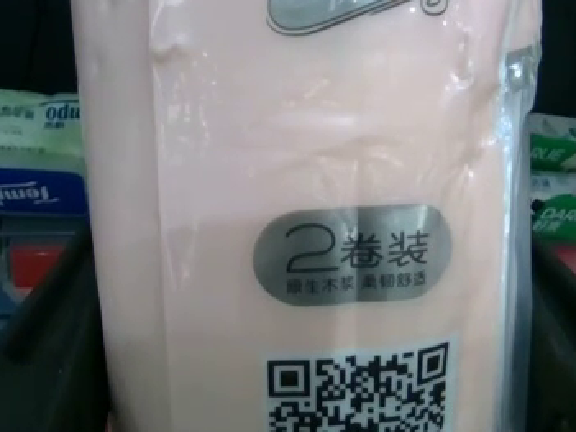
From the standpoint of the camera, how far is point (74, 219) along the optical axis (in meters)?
0.39

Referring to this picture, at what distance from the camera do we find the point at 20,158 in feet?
1.08

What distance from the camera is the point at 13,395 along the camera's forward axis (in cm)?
6.9

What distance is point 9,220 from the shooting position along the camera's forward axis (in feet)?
1.24

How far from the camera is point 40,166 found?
13.30 inches

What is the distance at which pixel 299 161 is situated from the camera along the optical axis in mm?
75
